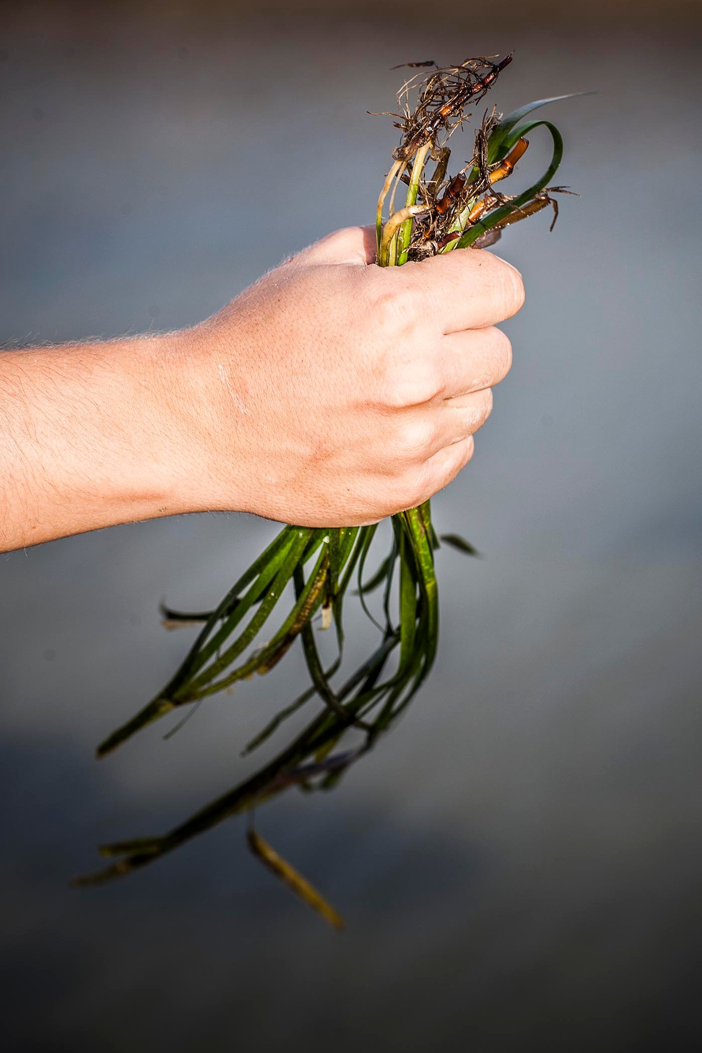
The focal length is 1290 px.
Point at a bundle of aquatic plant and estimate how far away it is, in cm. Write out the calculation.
Location: (344, 554)
Edges: (256, 851), (502, 61)
Apparent span = sqrt((502 - 256)**2 + (851 - 61)**2) = 827 px
Real span ~ 28.0 cm
Distance from the camera = focal length * real span / apparent span = 1290 * 28.0 / 827 = 43.7 cm
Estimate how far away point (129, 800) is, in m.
0.538
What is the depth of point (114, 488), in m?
0.388
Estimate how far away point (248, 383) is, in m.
0.372
